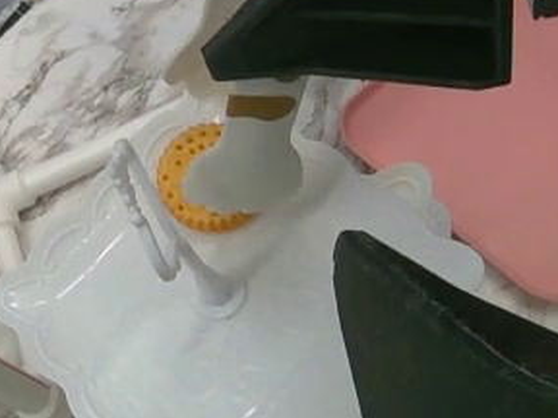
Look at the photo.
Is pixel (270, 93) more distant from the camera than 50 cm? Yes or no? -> no
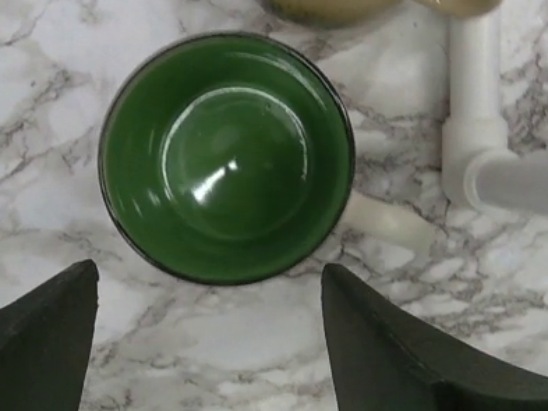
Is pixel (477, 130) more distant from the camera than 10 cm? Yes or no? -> yes
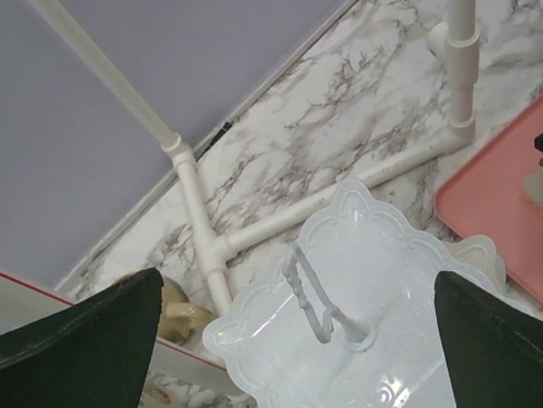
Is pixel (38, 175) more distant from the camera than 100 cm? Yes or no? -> no
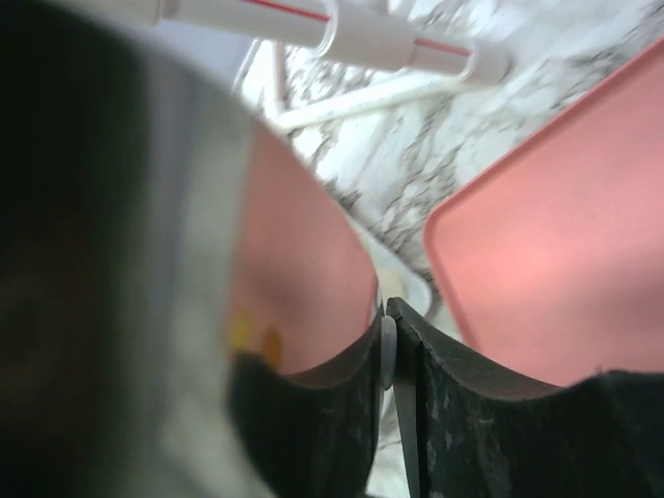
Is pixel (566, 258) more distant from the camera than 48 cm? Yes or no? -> no
